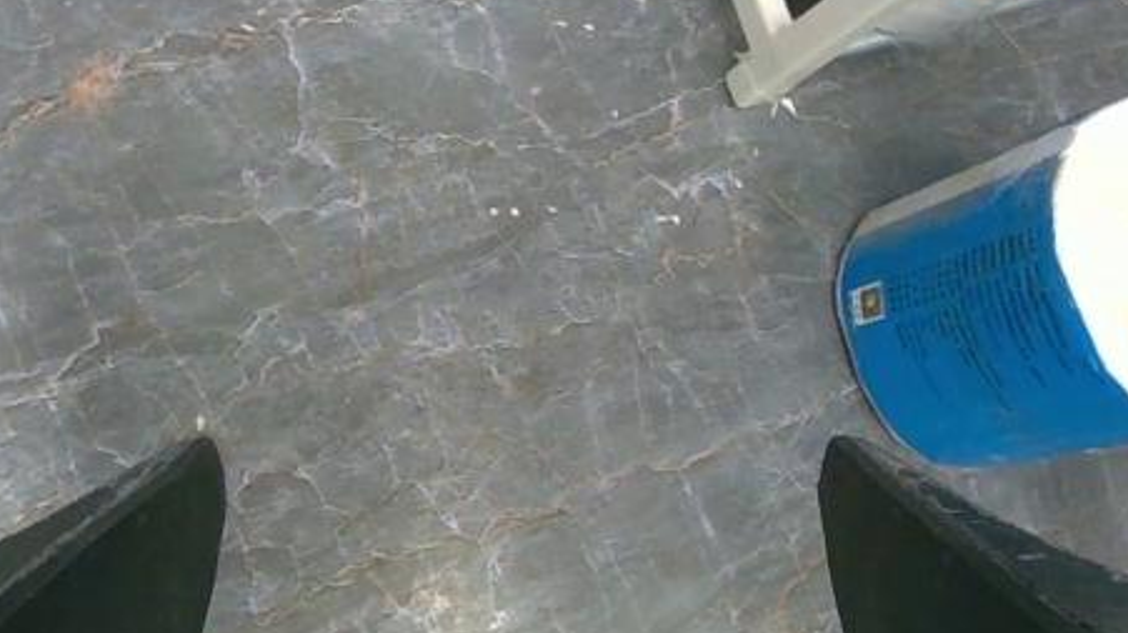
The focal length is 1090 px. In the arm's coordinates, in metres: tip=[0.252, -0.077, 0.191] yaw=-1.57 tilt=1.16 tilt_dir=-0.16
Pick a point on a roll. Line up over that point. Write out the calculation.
Roll: at (1074, 288)
Going straight down, the gripper lands at: (306, 544)
Offset right in the image ≈ 0.198 m
Offset up in the image ≈ 0.070 m
Image right, in the arm's axes = (cos(yaw), sin(yaw)) = (cos(-1.57), sin(-1.57)) = (0.001, -1.000)
Image up, in the arm's axes = (-sin(yaw), cos(yaw)) = (1.000, 0.001)
Move = offset right × image right + offset up × image up = 0.198 × (0.001, -1.000) + 0.070 × (1.000, 0.001) = (0.070, -0.198) m
Target = tip + move = (0.252, -0.077) + (0.070, -0.198) = (0.322, -0.275) m
Length of the move = √(0.070² + (-0.198)²) = 0.210 m
Lined up before moving (within 0.02 m)? 0.210 ≥ 0.02, so no
